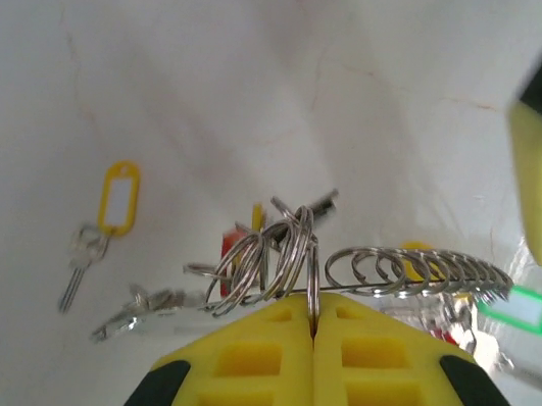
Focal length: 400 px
If the robot grabbed the green tag near 534,312 when it meant to grab the yellow tag near 116,215, did it err to the left or right? Answer: right
If the green tag near 534,312 were slid straight toward the silver key near 89,244, would it move left or right across the image? Answer: left
Which of the green tag near 534,312 or the silver key near 89,244 leaves more empty space between itself and the top of the image? Answer: the green tag
In a list sorted by decreasing x-coordinate, would an object exactly at the image centre come after or before the silver key near 89,244? Answer: before
